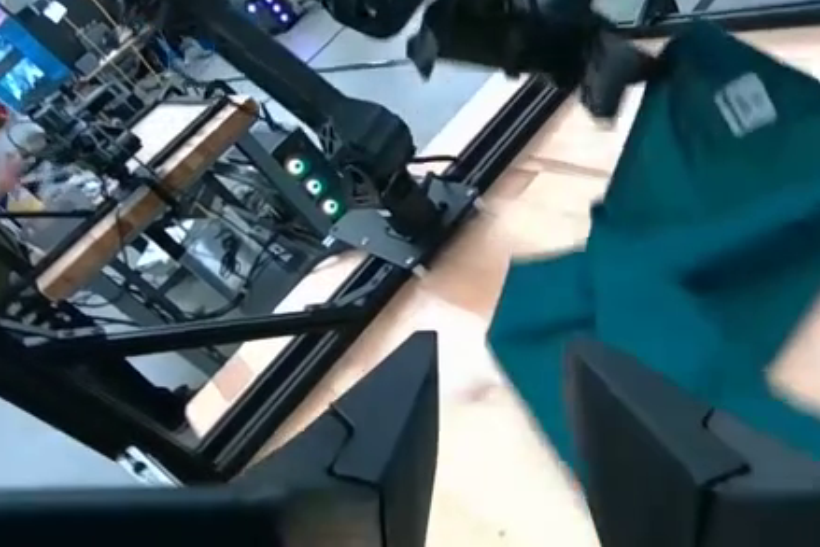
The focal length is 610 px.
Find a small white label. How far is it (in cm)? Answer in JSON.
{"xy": [742, 99], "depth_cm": 50.5}
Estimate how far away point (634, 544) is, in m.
0.078
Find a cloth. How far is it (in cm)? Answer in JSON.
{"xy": [772, 159], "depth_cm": 49.9}
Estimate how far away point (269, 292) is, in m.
2.304
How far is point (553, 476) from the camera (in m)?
0.428
